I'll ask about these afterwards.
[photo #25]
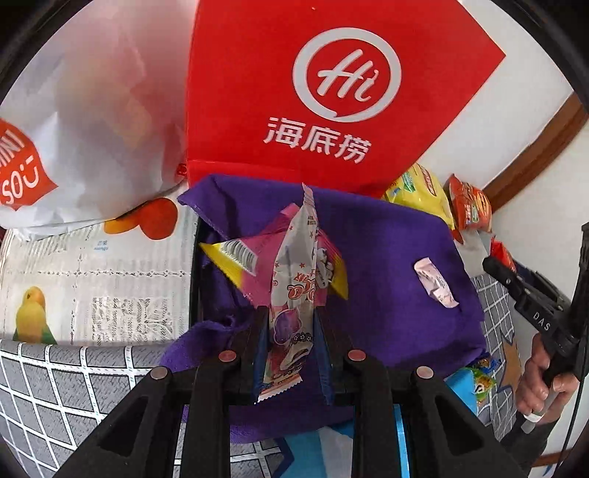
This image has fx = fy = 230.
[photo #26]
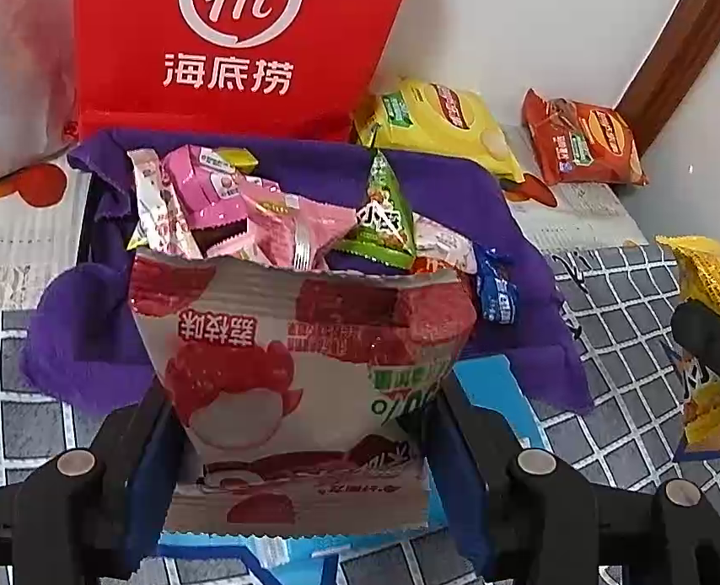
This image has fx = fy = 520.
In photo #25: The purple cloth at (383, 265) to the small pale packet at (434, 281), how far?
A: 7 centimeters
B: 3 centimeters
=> A
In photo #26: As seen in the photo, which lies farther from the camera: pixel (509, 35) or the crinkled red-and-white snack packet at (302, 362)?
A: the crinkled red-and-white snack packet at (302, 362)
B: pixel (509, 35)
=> B
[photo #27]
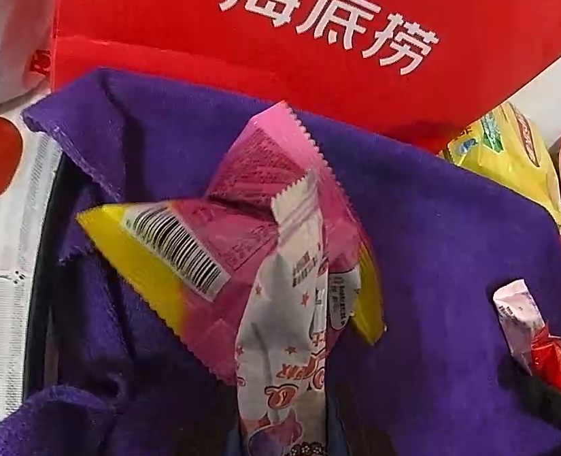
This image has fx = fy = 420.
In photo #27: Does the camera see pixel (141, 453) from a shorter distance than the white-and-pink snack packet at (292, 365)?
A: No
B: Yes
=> A
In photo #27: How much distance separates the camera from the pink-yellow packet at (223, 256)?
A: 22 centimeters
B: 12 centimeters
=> B
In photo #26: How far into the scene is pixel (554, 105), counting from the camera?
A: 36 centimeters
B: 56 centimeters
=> B
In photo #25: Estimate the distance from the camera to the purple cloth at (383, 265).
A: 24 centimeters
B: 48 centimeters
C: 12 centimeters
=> A
